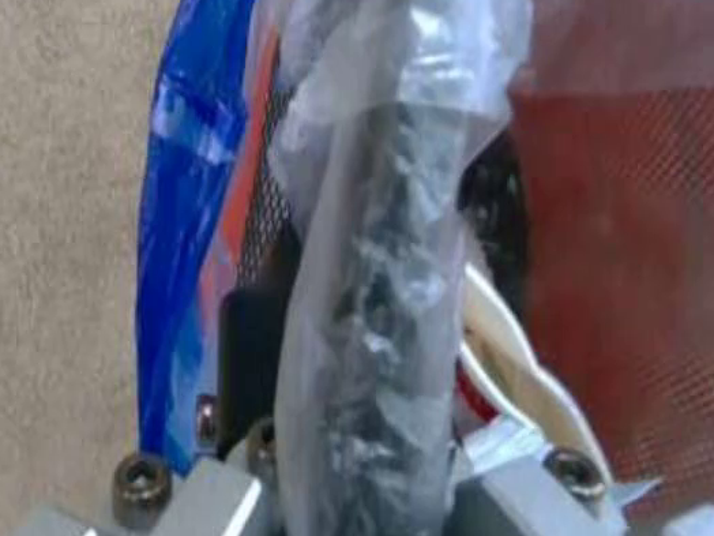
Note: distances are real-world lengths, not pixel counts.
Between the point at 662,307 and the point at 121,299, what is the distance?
28.6 cm

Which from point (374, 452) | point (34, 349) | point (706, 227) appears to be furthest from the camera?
point (34, 349)

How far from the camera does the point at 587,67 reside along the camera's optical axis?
9.39 inches

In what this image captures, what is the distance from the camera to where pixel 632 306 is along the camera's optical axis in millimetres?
254

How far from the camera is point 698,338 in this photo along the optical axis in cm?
23.7

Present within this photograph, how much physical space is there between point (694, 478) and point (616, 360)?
4.0cm

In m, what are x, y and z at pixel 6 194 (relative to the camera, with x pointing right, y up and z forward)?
(-0.205, 0.033, 0.361)

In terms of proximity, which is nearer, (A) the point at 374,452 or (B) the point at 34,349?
(A) the point at 374,452

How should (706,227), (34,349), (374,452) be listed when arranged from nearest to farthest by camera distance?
(374,452) → (706,227) → (34,349)

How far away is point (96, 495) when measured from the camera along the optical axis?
1.231ft

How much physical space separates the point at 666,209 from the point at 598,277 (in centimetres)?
3.1

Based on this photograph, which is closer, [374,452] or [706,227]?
[374,452]

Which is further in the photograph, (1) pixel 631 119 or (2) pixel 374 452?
(1) pixel 631 119

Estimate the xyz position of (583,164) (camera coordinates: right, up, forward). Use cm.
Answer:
(8.1, 2.8, 26.0)

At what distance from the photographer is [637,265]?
0.252m

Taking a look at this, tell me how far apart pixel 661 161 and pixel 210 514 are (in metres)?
0.202

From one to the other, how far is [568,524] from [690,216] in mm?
177

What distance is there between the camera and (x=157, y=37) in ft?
1.359

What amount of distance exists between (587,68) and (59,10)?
0.304 meters

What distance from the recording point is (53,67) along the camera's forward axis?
1.246 feet

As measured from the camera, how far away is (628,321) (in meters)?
0.255

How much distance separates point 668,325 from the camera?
9.64 inches

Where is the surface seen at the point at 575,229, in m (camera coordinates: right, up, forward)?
(0.081, 0.011, 0.268)
